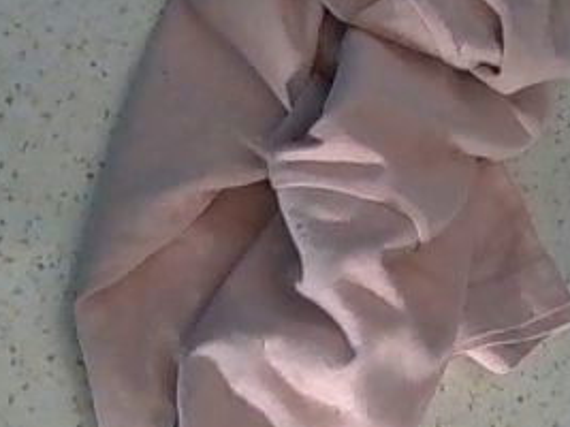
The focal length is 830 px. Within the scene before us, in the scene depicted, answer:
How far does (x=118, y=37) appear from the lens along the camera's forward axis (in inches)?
13.35

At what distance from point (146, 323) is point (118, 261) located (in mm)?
24

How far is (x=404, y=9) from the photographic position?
32.9 cm

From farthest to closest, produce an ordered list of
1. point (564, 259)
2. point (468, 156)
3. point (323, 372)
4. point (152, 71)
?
point (564, 259)
point (468, 156)
point (152, 71)
point (323, 372)

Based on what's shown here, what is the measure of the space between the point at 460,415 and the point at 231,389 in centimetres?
12.7

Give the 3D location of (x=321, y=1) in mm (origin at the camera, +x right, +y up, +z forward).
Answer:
(15, 84, 340)

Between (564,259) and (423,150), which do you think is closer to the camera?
(423,150)

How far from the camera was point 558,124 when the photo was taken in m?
0.445

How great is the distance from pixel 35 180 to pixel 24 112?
2.6 cm

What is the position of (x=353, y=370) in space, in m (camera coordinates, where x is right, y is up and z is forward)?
(0.023, -0.053, 0.278)

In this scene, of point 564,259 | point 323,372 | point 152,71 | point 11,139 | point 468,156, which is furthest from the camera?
point 564,259

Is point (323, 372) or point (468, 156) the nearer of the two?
point (323, 372)

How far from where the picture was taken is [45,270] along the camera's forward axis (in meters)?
0.297

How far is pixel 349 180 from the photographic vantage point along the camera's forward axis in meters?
0.294

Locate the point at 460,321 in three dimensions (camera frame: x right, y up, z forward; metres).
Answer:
(0.074, -0.045, 0.343)

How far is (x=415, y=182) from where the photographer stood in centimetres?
30.7

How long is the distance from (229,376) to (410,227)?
0.273 ft

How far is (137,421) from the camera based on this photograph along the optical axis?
0.916ft

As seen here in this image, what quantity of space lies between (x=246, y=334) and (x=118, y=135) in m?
0.094

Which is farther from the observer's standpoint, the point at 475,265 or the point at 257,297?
the point at 475,265

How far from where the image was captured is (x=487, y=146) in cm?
36.5

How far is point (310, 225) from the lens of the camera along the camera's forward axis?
291 mm

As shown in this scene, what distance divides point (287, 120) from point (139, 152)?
0.185 feet
